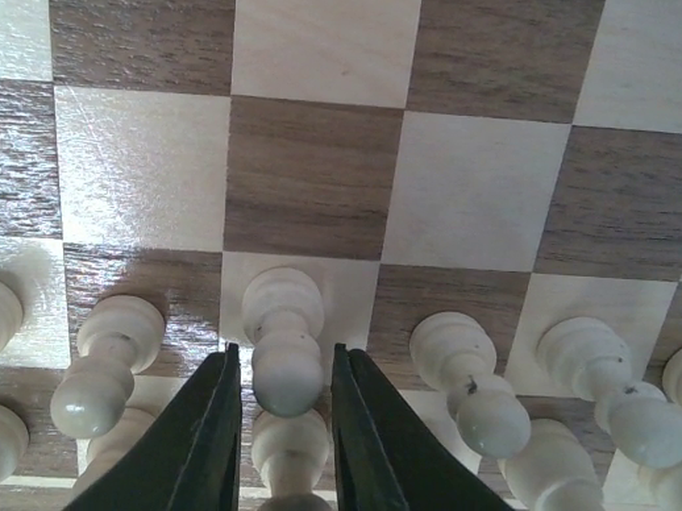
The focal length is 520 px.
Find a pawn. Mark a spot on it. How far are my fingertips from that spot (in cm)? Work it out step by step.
Where the fingertips would meet: pixel (287, 375), depth ≈ 9.6 cm
Pawn: pixel (117, 340), depth ≈ 9.3 cm
Forward = object depth − fingertip depth = 9.3 − 9.6 = -0.3 cm
Right of the fingertips ≈ -3.1 cm
Down from the fingertips ≈ -0.7 cm
Straight-line distance = √(forward² + right² + down²) = √((-0.3)² + (-3.1)² + (-0.7)²) = 3.2 cm
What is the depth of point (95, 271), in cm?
10.0
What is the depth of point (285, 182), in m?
0.10
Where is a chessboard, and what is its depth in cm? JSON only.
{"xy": [159, 108], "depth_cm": 9.0}
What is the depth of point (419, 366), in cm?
10.2
